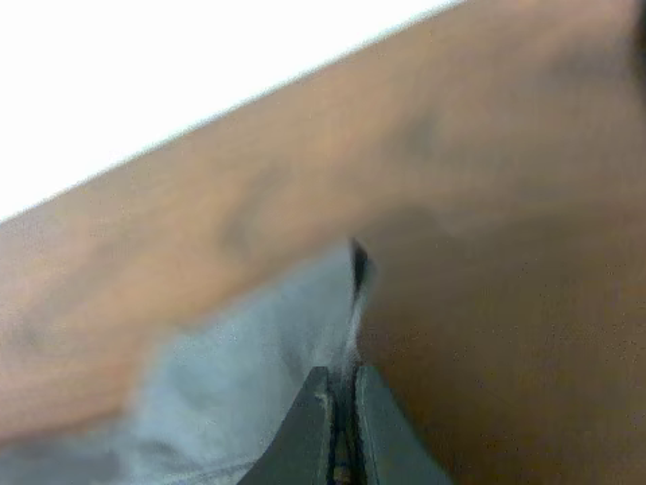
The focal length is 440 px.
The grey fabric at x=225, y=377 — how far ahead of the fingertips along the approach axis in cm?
Roughly 7.3 centimetres
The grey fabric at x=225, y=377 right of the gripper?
No
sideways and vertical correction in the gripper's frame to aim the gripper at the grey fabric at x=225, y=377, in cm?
5.0 centimetres to the left, 6.0 centimetres down
